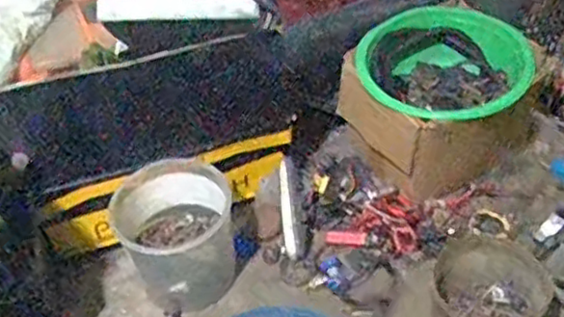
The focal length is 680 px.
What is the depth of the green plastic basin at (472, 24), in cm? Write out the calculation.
Opposite edges: (354, 63), (536, 63)
Physical size ≈ 29.8 cm
Apparent size = 536 - 354 = 182 px
Depth = focal length × physical size / apparent size = 680 × 29.8 / 182 = 111.3 cm
